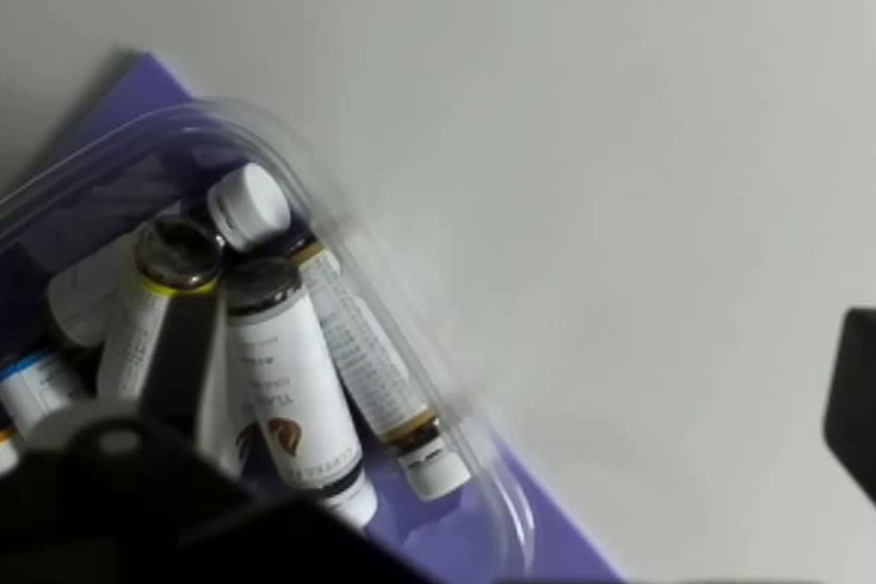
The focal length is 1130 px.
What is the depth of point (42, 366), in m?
0.335
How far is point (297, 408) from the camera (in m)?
0.295
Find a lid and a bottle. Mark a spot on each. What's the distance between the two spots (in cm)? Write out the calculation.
Lid: pixel (249, 212), depth ≈ 30.9 cm
Bottle: pixel (277, 356), depth ≈ 28.8 cm
Gap in the image plane ≈ 3.8 cm
Depth gap = 30.9 - 28.8 = 2.1 cm
Distance = √(gap in the image plane² + depth gap²) = √(3.8² + 2.1²) = 4.3 cm
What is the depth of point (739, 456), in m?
0.300
